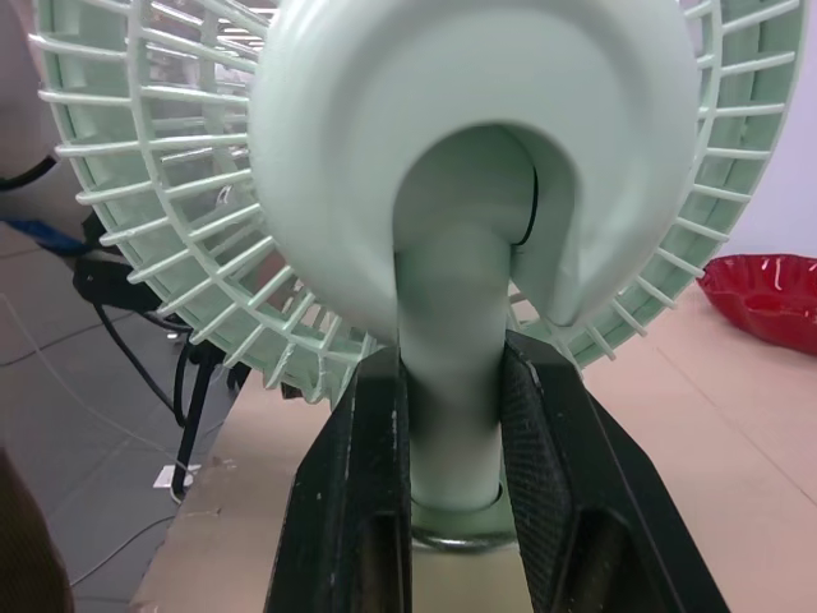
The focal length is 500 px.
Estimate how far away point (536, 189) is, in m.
0.067
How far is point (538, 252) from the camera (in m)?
0.071
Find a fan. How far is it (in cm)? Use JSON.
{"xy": [571, 152], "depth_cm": 5.8}
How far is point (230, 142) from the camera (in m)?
0.098
